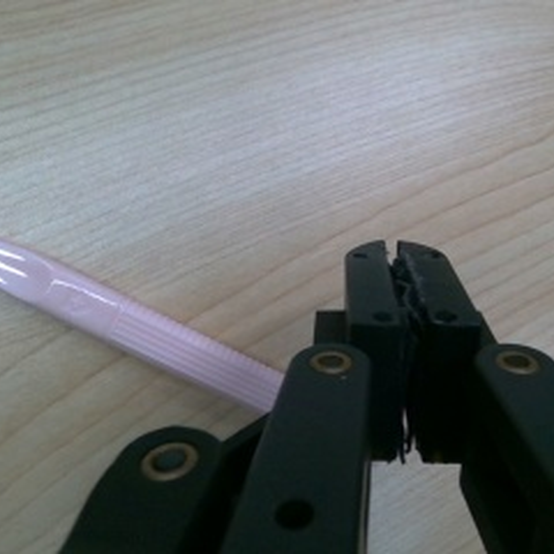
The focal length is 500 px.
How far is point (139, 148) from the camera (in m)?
0.134
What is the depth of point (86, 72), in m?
0.130
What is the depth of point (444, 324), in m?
0.078
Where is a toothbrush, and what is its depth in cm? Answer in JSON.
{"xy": [33, 278], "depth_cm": 12.5}
